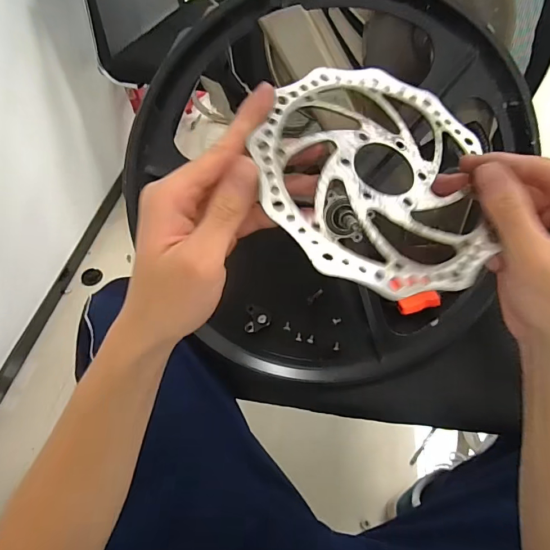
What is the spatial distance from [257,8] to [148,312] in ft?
0.96

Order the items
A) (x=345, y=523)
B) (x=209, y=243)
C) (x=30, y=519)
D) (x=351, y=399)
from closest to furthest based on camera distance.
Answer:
(x=209, y=243), (x=30, y=519), (x=351, y=399), (x=345, y=523)

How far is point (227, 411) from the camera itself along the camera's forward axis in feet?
1.48

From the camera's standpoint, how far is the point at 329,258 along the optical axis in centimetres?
20.2

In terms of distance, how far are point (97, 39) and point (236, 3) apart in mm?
786

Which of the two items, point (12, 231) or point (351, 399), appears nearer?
point (351, 399)

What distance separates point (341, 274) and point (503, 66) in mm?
322

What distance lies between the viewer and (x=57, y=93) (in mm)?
1021

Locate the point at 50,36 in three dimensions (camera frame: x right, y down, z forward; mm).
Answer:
(-539, -574, 980)

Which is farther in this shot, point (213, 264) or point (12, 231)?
point (12, 231)

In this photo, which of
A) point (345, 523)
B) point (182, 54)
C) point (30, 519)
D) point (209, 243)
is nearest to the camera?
point (209, 243)

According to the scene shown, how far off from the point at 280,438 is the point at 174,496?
0.50 meters

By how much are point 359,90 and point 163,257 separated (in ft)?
0.53

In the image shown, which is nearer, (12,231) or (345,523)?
(345,523)

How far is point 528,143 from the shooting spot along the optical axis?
0.41 meters

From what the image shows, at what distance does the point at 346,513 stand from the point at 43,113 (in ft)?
3.65

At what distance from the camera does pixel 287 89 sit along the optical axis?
0.776 feet

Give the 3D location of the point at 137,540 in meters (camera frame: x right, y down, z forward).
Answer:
(-0.132, 0.255, 0.392)

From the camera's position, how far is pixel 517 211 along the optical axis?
8.95 inches

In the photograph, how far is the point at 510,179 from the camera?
229 millimetres

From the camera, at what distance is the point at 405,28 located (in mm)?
405

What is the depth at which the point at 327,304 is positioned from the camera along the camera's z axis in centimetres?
52.9

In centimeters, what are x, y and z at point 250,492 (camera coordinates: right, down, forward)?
(-2.6, 23.0, 43.1)
